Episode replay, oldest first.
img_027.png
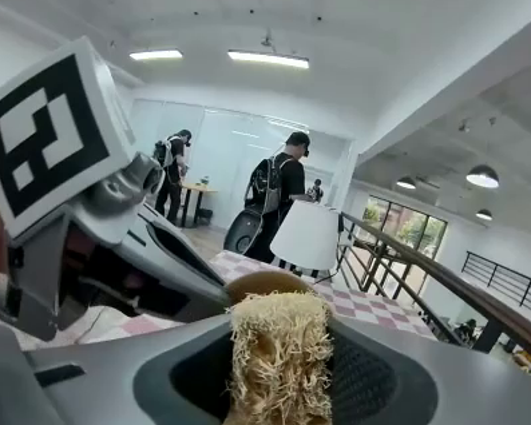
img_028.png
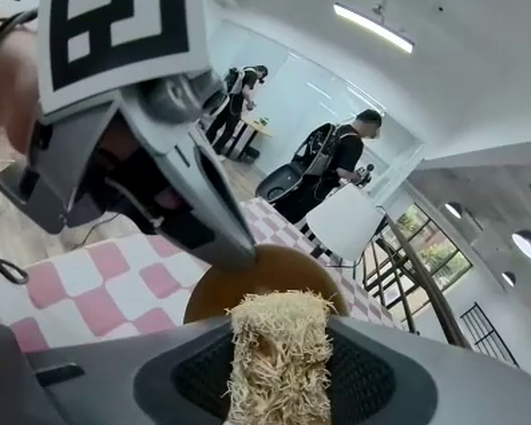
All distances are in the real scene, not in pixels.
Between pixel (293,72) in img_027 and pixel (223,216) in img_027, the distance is 299 cm.
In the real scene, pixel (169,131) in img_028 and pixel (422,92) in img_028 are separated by 387 cm, point to point.
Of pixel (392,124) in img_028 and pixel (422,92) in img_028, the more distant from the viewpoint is pixel (392,124) in img_028.
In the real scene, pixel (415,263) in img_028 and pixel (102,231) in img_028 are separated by 219 cm, point to point.
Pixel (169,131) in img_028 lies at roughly 8 cm from the camera.
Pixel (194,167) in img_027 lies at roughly 396 cm from the camera.
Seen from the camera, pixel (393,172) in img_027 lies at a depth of 480 cm.
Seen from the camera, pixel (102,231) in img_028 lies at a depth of 116 cm.
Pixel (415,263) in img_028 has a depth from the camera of 122 cm.
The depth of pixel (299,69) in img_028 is 328 cm.
